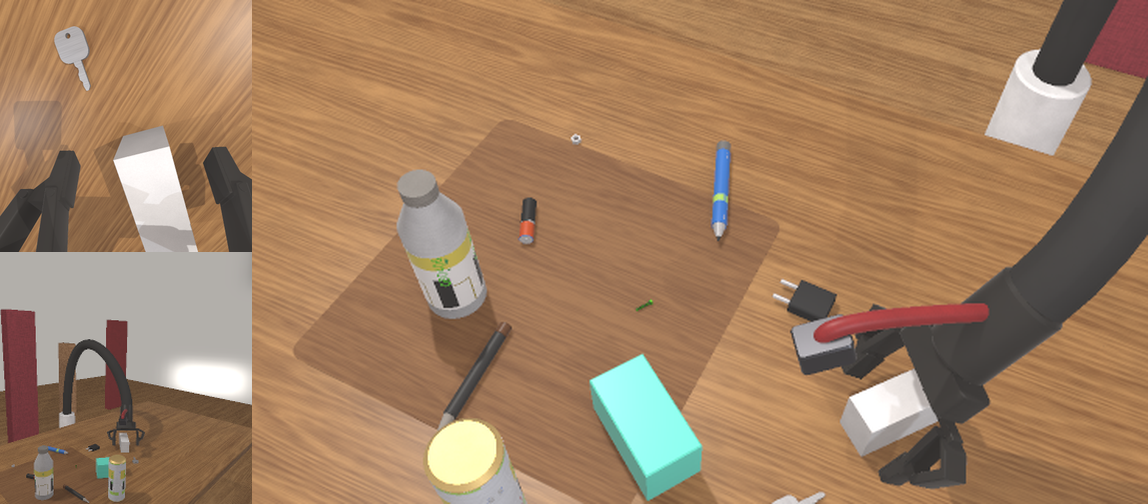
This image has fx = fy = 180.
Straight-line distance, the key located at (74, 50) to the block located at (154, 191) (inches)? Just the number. 4.7
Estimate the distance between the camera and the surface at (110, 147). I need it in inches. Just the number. 6.4
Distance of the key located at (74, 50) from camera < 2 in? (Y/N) N
